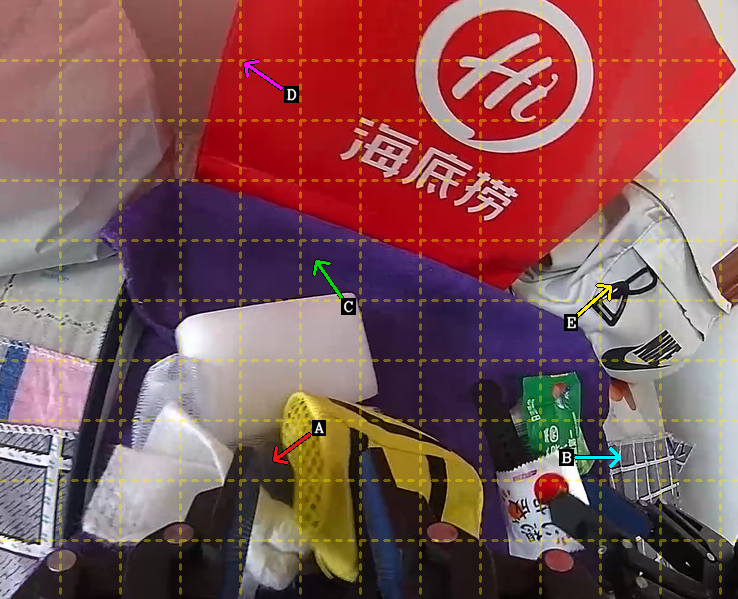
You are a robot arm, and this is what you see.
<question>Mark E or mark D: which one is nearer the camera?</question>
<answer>Mark D</answer>
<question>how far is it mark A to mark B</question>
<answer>Roughly 37.0 cm</answer>
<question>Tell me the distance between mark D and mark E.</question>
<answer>Roughly 30.3 cm</answer>
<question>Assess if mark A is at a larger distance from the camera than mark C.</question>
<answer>Nope</answer>
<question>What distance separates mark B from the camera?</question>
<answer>Roughly 32.7 cm</answer>
